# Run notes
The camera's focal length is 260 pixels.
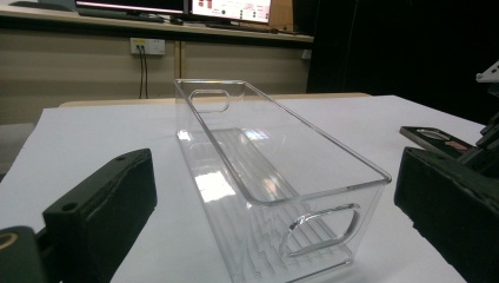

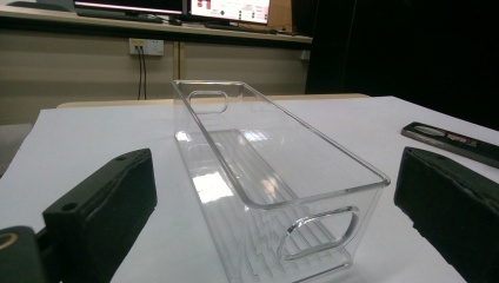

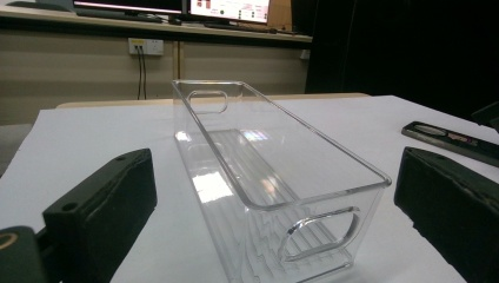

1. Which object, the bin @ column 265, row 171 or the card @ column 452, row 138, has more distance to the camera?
card
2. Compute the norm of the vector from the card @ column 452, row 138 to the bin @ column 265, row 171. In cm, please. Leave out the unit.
35.8
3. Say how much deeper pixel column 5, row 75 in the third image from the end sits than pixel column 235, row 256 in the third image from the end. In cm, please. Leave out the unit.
97.2
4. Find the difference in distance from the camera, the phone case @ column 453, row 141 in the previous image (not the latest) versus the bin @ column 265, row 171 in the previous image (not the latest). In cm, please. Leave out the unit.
13.0
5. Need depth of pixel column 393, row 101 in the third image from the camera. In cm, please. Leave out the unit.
65.4
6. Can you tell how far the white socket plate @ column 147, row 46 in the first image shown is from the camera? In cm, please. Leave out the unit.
135.3
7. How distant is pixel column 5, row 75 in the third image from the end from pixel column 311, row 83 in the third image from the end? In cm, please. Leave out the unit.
153.5
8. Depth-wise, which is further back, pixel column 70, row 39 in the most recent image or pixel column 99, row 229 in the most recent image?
pixel column 70, row 39 in the most recent image
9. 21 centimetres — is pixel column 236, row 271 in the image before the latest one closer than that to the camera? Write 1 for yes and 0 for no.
1
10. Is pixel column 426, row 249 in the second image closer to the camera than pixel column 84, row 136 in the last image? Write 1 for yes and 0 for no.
1
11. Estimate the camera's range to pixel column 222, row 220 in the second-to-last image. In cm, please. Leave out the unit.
17.7
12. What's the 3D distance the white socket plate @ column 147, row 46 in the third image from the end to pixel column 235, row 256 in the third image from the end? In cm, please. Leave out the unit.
143.0
